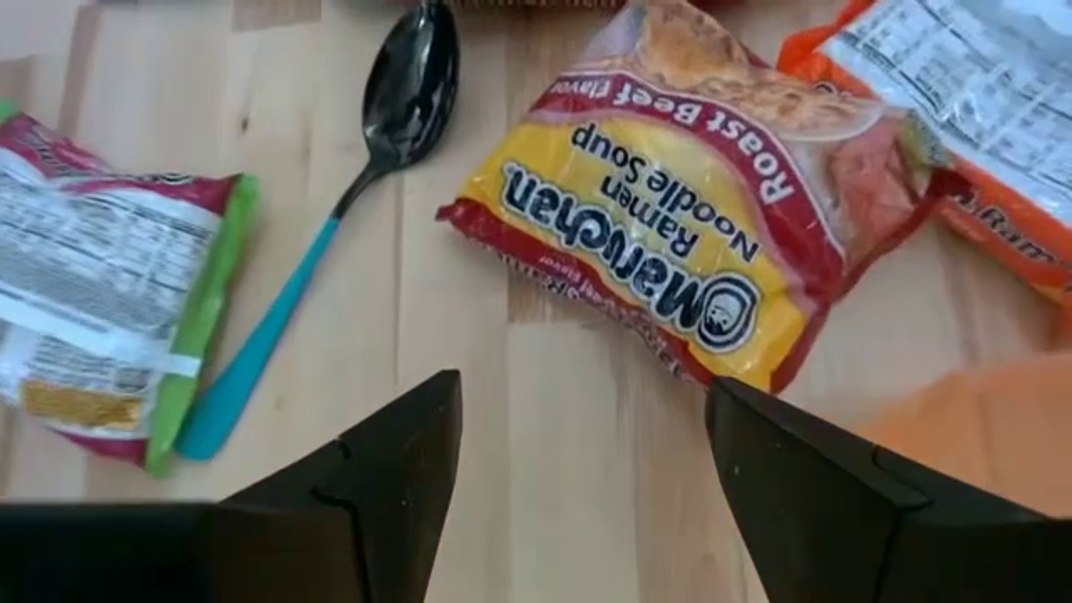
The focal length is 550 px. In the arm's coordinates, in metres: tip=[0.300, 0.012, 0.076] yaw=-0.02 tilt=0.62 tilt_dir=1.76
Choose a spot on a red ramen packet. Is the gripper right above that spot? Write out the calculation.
Red ramen packet: pixel (670, 252)
Spot straight below the gripper: (602, 415)
Gap right in the picture ~ 0.022 m
Gap up in the picture ~ 0.045 m
Picture right, in the arm's axes = (cos(yaw), sin(yaw)) = (cos(-0.02), sin(-0.02)) = (1.000, -0.020)
Picture up, in the arm's axes = (-sin(yaw), cos(yaw)) = (0.020, 1.000)
Move = gap right * picture right + gap up * picture up = 0.022 * (1.000, -0.020) + 0.045 * (0.020, 1.000) = (0.023, 0.045) m
New position = tip + move = (0.300, 0.012) + (0.023, 0.045) = (0.323, 0.057) m
Length of the move = sqrt(0.023**2 + 0.045**2) = 0.051 m
Lined up (within 0.02 m)? 0.051 >= 0.02, so no
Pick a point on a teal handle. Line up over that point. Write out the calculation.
Teal handle: pixel (334, 218)
Spot straight below the gripper: (602, 415)
Gap right in the picture ~ -0.109 m
Gap up in the picture ~ 0.080 m
Picture right, in the arm's axes = (cos(yaw), sin(yaw)) = (cos(-0.02), sin(-0.02)) = (1.000, -0.020)
Picture up, in the arm's axes = (-sin(yaw), cos(yaw)) = (0.020, 1.000)
Move = gap right * picture right + gap up * picture up = -0.109 * (1.000, -0.020) + 0.080 * (0.020, 1.000) = (-0.107, 0.082) m
New position = tip + move = (0.300, 0.012) + (-0.107, 0.082) = (0.193, 0.094) m
Length of the move = sqrt((-0.107)**2 + 0.082**2) = 0.135 m
Already lined up (within 0.02 m)? 0.135 >= 0.02, so no
